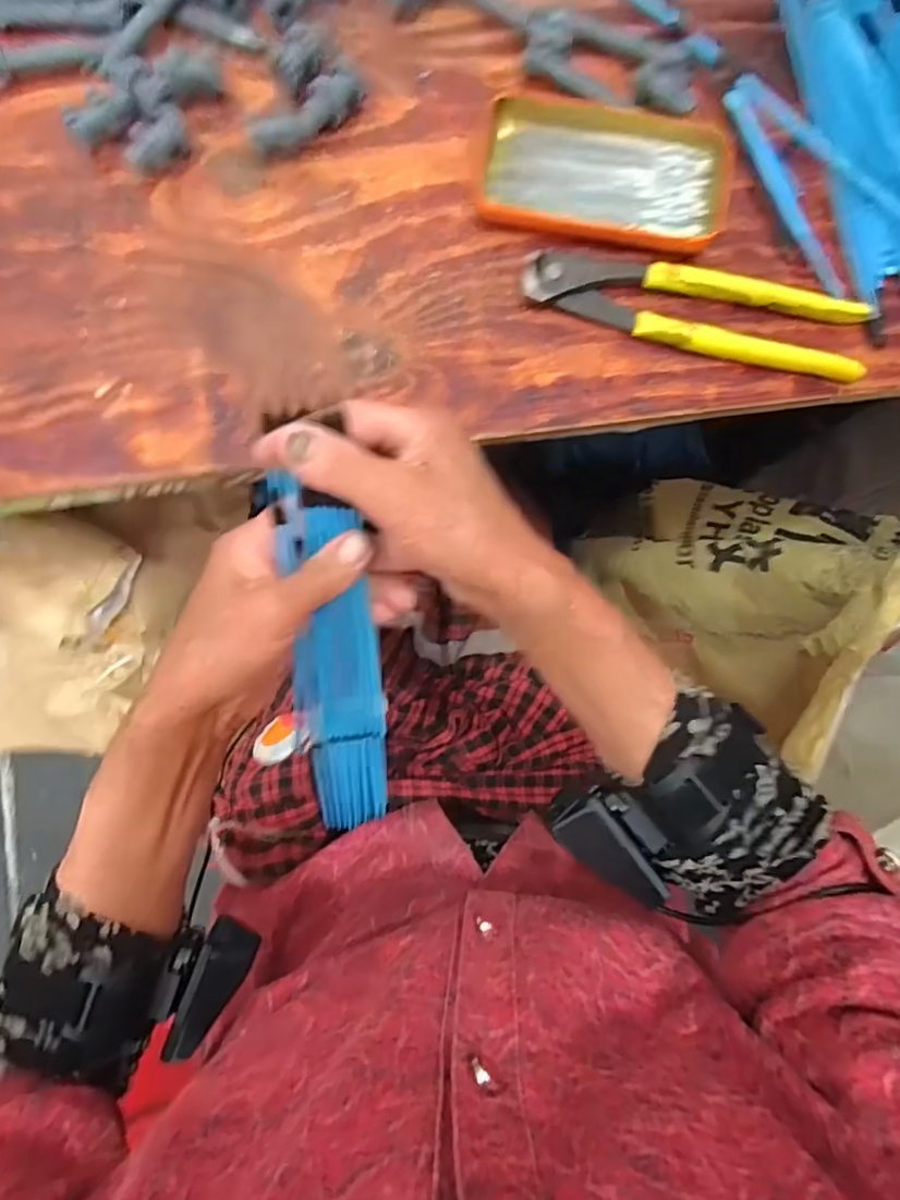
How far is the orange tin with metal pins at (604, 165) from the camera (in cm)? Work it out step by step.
Opposite edges: (484, 152), (730, 195)
Physical span parallel to the image plane ≈ 14.9 cm
Span in the image = √((730 − 484)² + (195 − 152)²) = 250 px
Focal length ≈ 640 px
Distance = focal length × physical span ÷ span in the image = 640 × 14.9 ÷ 250 = 38.1 cm
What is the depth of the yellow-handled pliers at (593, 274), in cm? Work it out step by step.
Opposite edges: (522, 289), (864, 366)
Physical span parallel to the image plane ≈ 20.4 cm
Span in the image = √((864 − 522)² + (366 − 289)²) = 351 px
Distance = focal length × physical span ÷ span in the image = 640 × 20.4 ÷ 351 = 37.2 cm
